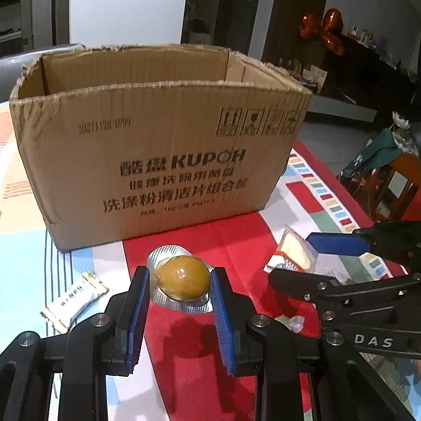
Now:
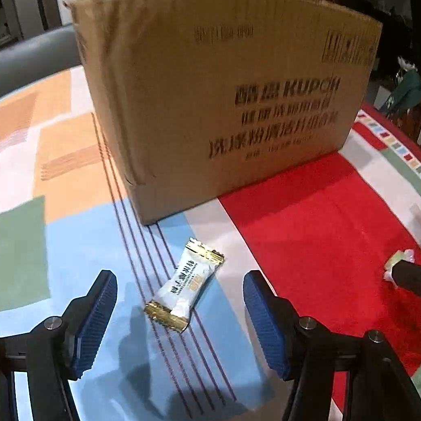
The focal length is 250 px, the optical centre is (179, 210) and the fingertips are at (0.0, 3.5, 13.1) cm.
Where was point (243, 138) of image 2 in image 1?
[134, 200]
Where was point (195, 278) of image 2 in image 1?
[79, 299]
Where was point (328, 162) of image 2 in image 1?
[241, 221]
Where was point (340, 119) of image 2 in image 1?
[252, 184]
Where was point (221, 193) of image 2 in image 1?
[125, 237]
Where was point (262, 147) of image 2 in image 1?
[157, 207]
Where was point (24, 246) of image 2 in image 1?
out of view
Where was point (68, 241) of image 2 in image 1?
[8, 252]
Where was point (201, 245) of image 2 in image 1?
[93, 276]
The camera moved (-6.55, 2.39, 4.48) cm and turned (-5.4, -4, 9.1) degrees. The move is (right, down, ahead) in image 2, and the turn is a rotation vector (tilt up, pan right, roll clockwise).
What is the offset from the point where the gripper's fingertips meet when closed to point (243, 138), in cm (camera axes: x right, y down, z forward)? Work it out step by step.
In image 1: (134, 200)
Lens distortion: small
Without the rotation = (134, 200) rotated by (5.4, 4, -9.1) degrees = (149, 182)
Disparity in x = 149 - 243 = -94 px
Pixels from centre = 149 - 179 = -30 px
Depth = (focal length · move right - pixels from centre · move ahead) / disparity = (250 · (-6.55) - (-30) · 4.48) / (-94) = (-1637.5 - (-134.4)) / (-94) = -1503.1 / (-94) = 16.0 cm
Right of the camera ≈ 4.3 cm
Down from the camera ≈ -4.9 cm
From the fingertips = (right, down, depth) - fingertips = (4.3, -4.9, 16.0) - (0.0, 3.5, 13.1) = (4.3, -8.4, 2.9) cm
Is that point where the fingertips would close? no
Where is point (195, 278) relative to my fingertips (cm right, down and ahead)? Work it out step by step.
In image 1: (79, 299)
Lens distortion: too large to triangulate
Estimated depth ≈ 14.6 cm
Right of the camera = (x - centre x) · depth / focal length = (195 - 179) · 14.6 / 250 = 0.9 cm
Down from the camera = (y - centre y) · depth / focal length = (278 - 210) · 14.6 / 250 = 4.0 cm
From the fingertips = (right, down, depth) - fingertips = (0.9, 4.0, 14.6) - (0.0, 3.5, 13.1) = (0.9, 0.5, 1.5) cm
Is that point where the fingertips would close? maybe
